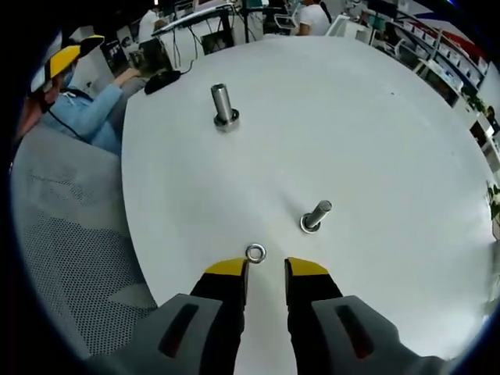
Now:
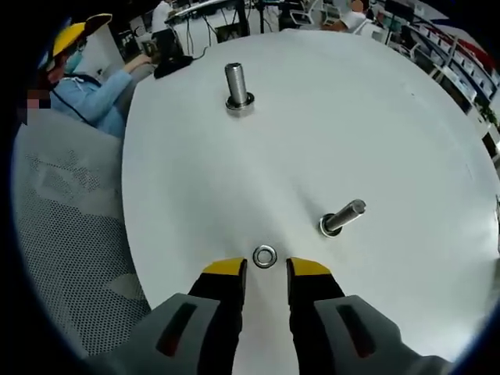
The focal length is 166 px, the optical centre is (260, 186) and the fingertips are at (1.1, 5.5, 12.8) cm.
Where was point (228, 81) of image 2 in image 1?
[214, 101]
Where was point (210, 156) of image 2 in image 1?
[202, 169]
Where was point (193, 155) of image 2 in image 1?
[187, 169]
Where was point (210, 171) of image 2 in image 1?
[203, 182]
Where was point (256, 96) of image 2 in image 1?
[240, 111]
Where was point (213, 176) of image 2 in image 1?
[206, 187]
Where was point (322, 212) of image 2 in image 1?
[301, 212]
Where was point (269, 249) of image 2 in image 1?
[259, 247]
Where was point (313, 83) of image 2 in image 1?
[294, 94]
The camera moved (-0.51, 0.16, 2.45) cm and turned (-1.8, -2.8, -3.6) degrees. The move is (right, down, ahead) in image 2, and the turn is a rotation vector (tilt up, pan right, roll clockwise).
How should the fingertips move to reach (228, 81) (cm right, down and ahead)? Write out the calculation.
In image 1: (214, 101)
Lens distortion: too large to triangulate
Estimated depth ≈ 15.4 cm
Right of the camera ≈ -3.6 cm
Down from the camera ≈ -11.6 cm
From the fingertips = (right, down, depth) - fingertips = (-3.6, -11.6, 15.4) - (1.1, 5.5, 12.8) = (-4.7, -17.1, 2.6) cm
Between the fingers? no
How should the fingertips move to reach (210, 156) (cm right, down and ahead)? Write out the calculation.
In image 1: (202, 169)
Lens distortion: small
Corrected for the turn = (202, 169) rotated by (1.8, 2.8, 3.6) degrees = (212, 161)
Shift in y = 161 - 156 = 5 px, too small to triangulate
Estimated depth ≈ 17.1 cm
Right of the camera ≈ -5.4 cm
Down from the camera ≈ -3.2 cm
From the fingertips = (right, down, depth) - fingertips = (-5.4, -3.2, 17.1) - (1.1, 5.5, 12.8) = (-6.5, -8.7, 4.3) cm
Between the fingers? no
